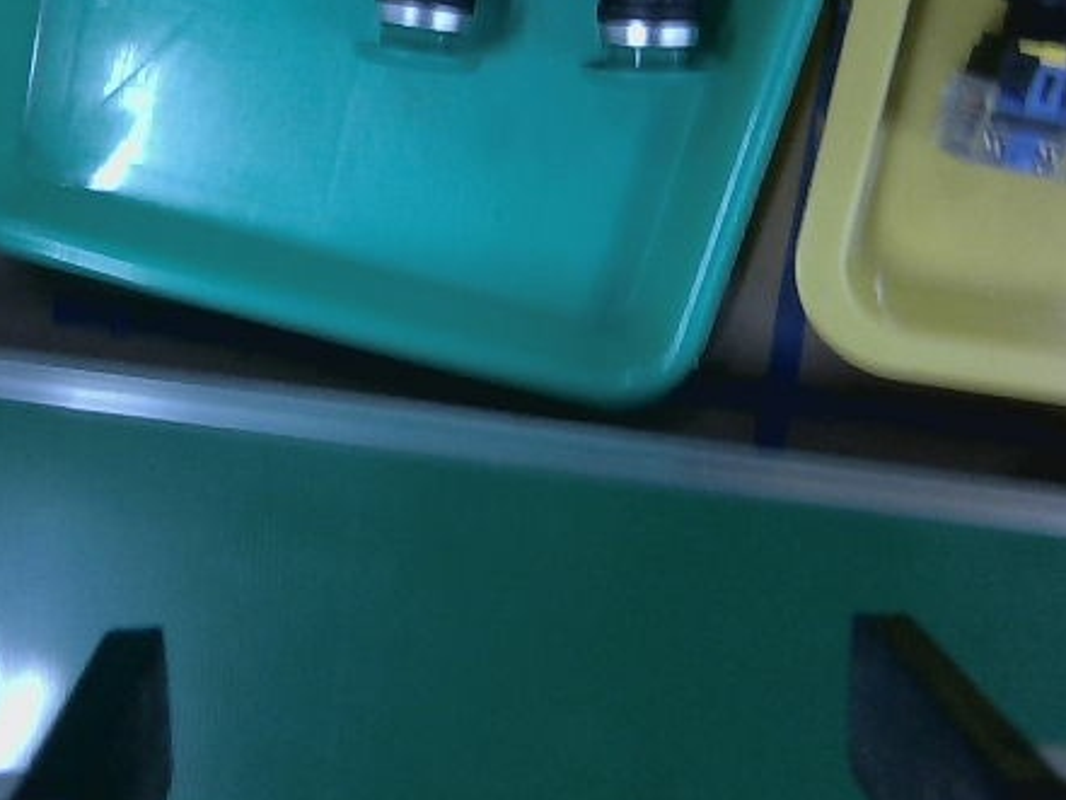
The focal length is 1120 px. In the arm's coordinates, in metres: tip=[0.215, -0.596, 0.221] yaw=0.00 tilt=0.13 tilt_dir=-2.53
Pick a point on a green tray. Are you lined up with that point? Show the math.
Green tray: pixel (136, 124)
Where the gripper would land: (525, 296)
Offset right in the picture ~ -0.127 m
Offset up in the picture ~ 0.058 m
Picture right, in the arm's axes = (cos(yaw), sin(yaw)) = (cos(0.00), sin(0.00)) = (1.000, 0.000)
Picture up, in the arm's axes = (-sin(yaw), cos(yaw)) = (0.000, 1.000)
Move = offset right * picture right + offset up * picture up = -0.127 * (1.000, 0.000) + 0.058 * (0.000, 1.000) = (-0.127, 0.058) m
Target = tip + move = (0.215, -0.596) + (-0.127, 0.058) = (0.088, -0.538) m
Distance to move = sqrt((-0.127)**2 + 0.058**2) = 0.140 m
Lined up (within 0.02 m)? 0.140 >= 0.02, so no
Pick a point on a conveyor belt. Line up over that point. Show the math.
Conveyor belt: pixel (6, 714)
Where the gripper would land: (525, 296)
Offset right in the picture ~ -0.162 m
Offset up in the picture ~ -0.121 m
Picture right, in the arm's axes = (cos(yaw), sin(yaw)) = (cos(0.00), sin(0.00)) = (1.000, 0.000)
Picture up, in the arm's axes = (-sin(yaw), cos(yaw)) = (0.000, 1.000)
Move = offset right * picture right + offset up * picture up = -0.162 * (1.000, 0.000) + (-0.121) * (0.000, 1.000) = (-0.162, -0.121) m
Target = tip + move = (0.215, -0.596) + (-0.162, -0.121) = (0.053, -0.717) m
Distance to move = sqrt((-0.162)**2 + (-0.121)**2) = 0.202 m
Lined up to begin with (within 0.02 m)? 0.202 >= 0.02, so no
